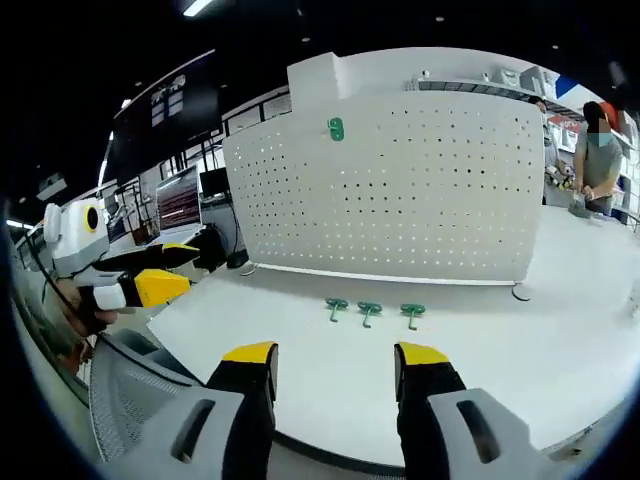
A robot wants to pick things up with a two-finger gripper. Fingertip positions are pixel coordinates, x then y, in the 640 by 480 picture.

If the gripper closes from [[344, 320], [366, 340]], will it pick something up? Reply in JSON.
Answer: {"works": false, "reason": "misses"}

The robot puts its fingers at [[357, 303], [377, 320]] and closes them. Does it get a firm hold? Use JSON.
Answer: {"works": true}

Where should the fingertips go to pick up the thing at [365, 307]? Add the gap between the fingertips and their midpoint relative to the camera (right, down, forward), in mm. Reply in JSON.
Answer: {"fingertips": [[355, 317], [375, 300]], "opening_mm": 57, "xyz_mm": [61, 114, 367]}

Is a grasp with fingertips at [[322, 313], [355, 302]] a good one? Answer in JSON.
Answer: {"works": true}

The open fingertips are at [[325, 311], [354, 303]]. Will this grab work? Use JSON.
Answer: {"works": true}

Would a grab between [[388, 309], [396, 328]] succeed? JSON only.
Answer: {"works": false, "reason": "misses"}

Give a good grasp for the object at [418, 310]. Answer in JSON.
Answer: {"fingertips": [[415, 302], [430, 319]]}

